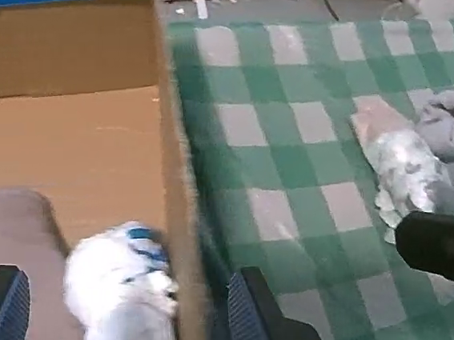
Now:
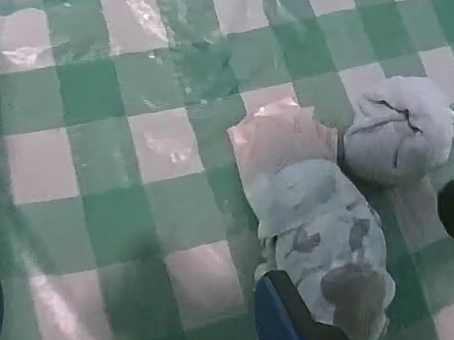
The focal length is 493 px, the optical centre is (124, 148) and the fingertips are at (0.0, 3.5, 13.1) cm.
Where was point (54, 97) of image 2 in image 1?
[242, 84]
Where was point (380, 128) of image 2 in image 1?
[438, 121]
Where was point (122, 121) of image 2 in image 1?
[286, 105]
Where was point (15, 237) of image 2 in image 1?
[234, 163]
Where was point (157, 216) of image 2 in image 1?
[314, 163]
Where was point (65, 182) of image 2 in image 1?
[257, 136]
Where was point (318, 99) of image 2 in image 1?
[397, 106]
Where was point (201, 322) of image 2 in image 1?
[349, 228]
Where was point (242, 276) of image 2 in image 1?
[366, 203]
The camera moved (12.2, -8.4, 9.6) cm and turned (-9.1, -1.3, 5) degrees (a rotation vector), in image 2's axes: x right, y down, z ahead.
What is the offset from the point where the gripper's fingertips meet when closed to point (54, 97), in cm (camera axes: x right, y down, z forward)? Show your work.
Same point in image 1: (242, 84)
Lens distortion: small
Without the rotation = (242, 84) rotated by (9.1, 1.3, -5) degrees = (249, -10)
Disparity in x = 249 - 54 = 195 px
Pixels from centre = 249 - 124 = 125 px
Depth = (focal length * move right - pixels from centre * move ahead) / disparity = (493 * 12.2 - 125 * 9.6) / 195 = (6014.6 - 1200) / 195 = 4814.6 / 195 = 24.7 cm
Right of the camera = (x - centre x) * depth / focal length = (54 - 124) * 24.7 / 493 = -3.5 cm
Down from the camera = (y - centre y) * depth / focal length = (97 - 148) * 24.7 / 493 = -2.6 cm
From the fingertips = (right, down, depth) - fingertips = (-3.5, -2.6, 24.7) - (0.0, 3.5, 13.1) = (-3.5, -6.1, 11.6) cm
Would the fingertips close on that exact spot? no
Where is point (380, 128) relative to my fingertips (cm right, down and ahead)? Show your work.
Same point in image 1: (438, 121)
Lens distortion: too large to triangulate
Depth by eye ~ 20.7 cm
Right of the camera ~ 11.9 cm
Down from the camera ~ -1.0 cm
From the fingertips = (right, down, depth) - fingertips = (11.9, -1.0, 20.7) - (0.0, 3.5, 13.1) = (11.9, -4.5, 7.6) cm
Would the fingertips close on that exact spot? no
